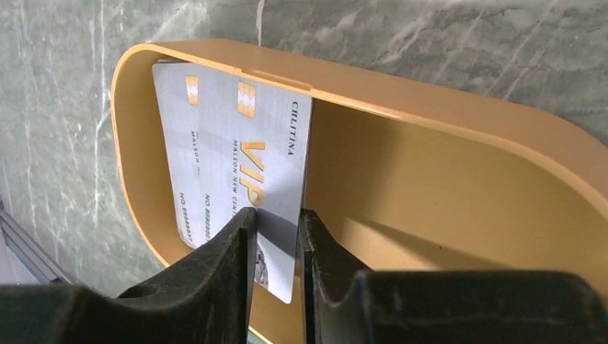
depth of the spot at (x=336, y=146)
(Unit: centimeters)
15.1 centimeters
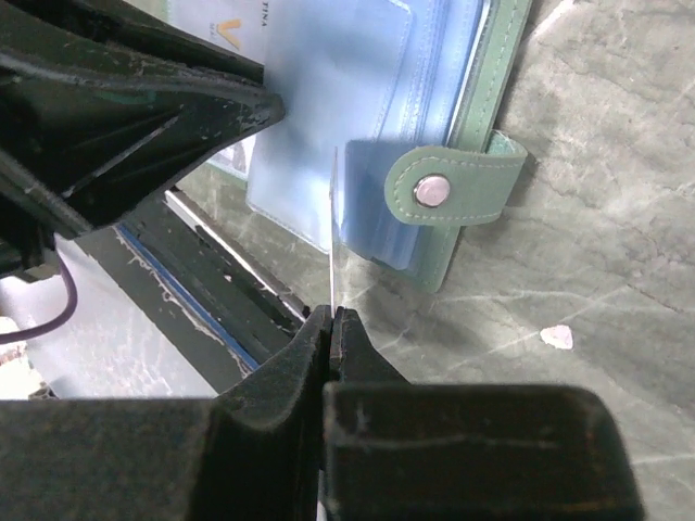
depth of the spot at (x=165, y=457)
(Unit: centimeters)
3.2 centimeters
